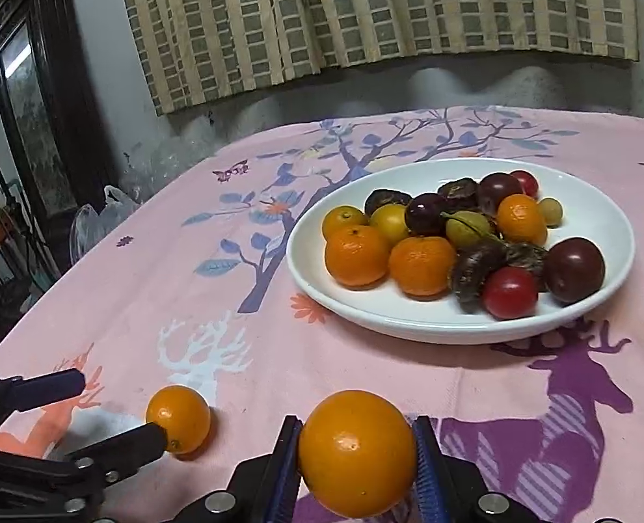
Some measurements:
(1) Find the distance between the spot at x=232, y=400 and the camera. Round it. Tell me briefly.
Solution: The spot at x=232, y=400 sits about 9 inches away.
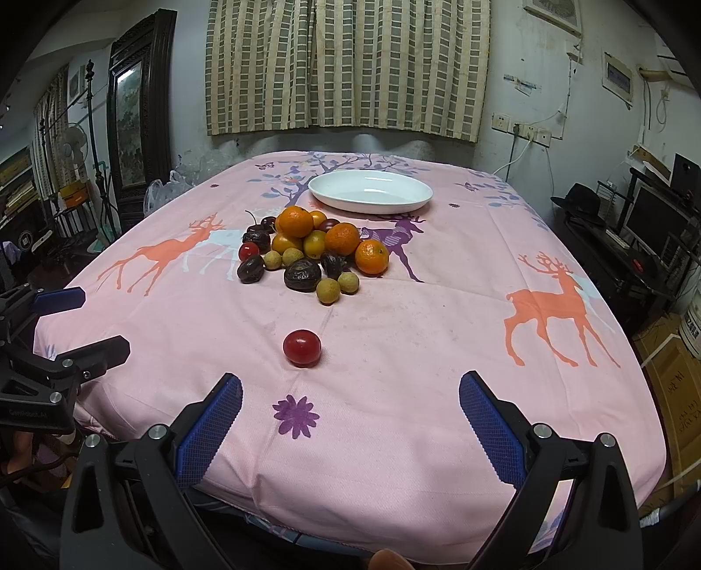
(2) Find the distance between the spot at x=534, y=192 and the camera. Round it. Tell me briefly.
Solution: The spot at x=534, y=192 sits about 44 inches away.
